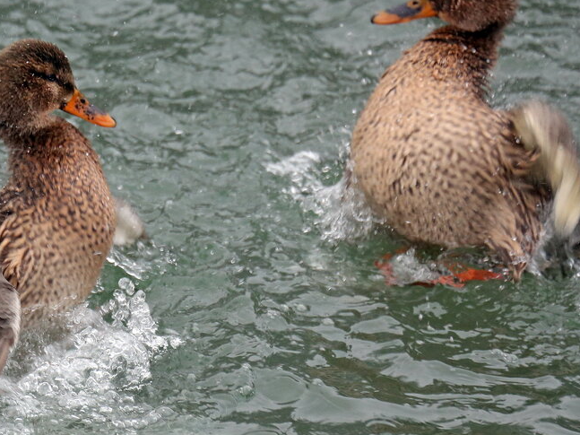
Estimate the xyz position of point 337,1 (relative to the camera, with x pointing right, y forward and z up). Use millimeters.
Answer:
(352, 16136, 1603)

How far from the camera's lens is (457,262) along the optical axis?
448 inches

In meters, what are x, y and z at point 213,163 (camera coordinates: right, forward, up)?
(-0.46, 12.96, 0.32)

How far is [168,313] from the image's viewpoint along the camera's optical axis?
10.6 metres

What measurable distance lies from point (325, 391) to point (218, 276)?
1.78 metres

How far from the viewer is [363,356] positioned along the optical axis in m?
10.0

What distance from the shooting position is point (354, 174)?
1179 centimetres

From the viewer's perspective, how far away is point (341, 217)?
39.3 feet

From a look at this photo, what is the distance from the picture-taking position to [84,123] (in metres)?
14.1

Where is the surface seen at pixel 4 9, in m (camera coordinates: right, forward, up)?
(-2.05, 15.46, 1.49)

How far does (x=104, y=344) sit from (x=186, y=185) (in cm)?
255

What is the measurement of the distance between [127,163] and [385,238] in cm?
198

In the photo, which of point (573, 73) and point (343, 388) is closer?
point (343, 388)

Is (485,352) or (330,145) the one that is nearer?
(485,352)

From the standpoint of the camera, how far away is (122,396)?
9520 mm

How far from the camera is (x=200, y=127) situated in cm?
1356

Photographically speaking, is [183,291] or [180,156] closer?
[183,291]

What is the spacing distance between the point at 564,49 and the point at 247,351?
5562mm

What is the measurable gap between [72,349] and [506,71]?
5.16m

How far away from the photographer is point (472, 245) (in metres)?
11.3

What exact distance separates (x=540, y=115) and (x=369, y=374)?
170cm
